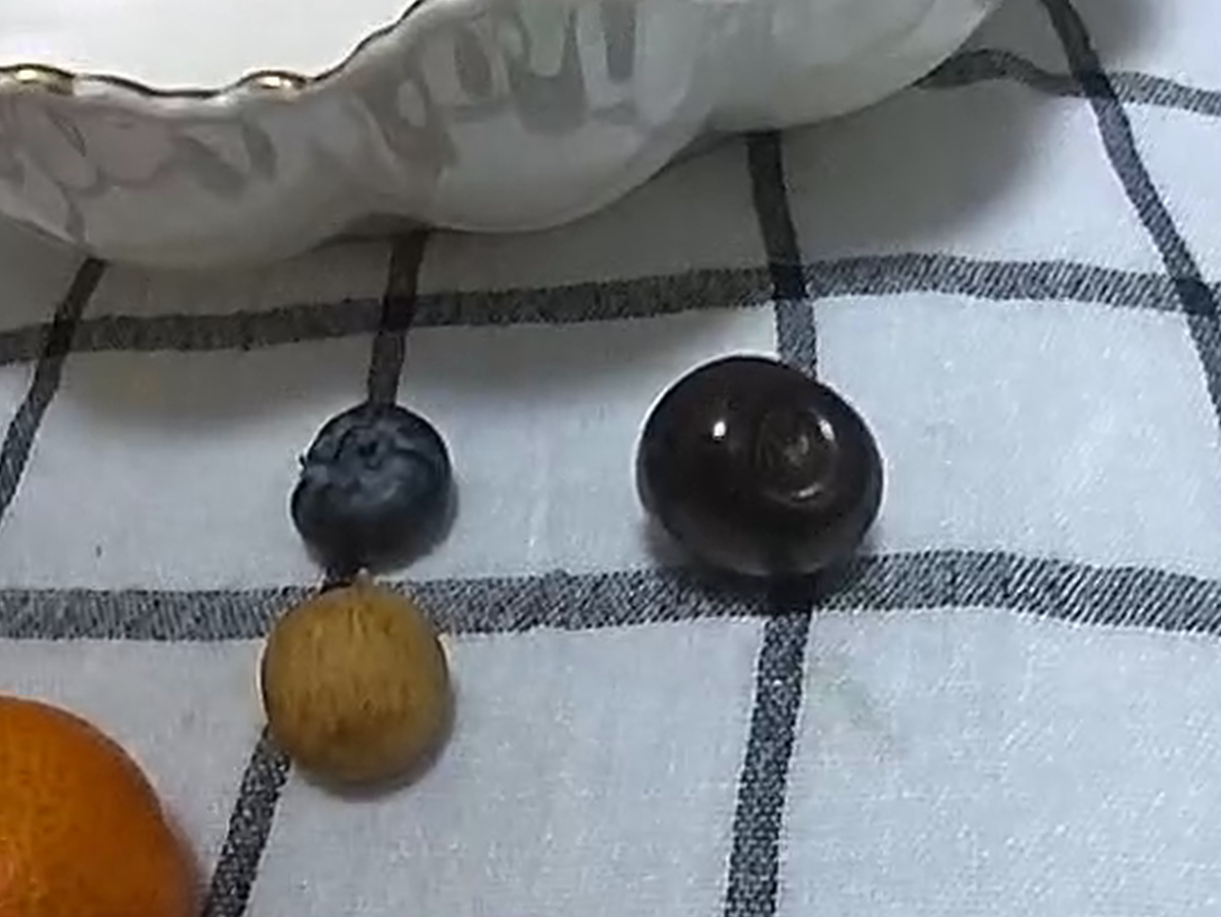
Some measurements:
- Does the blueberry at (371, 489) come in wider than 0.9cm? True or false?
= true
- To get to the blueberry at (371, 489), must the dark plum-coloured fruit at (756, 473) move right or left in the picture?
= left
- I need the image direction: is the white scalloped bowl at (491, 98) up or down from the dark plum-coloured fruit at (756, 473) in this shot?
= up
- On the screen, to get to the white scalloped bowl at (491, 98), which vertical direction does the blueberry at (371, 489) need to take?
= up
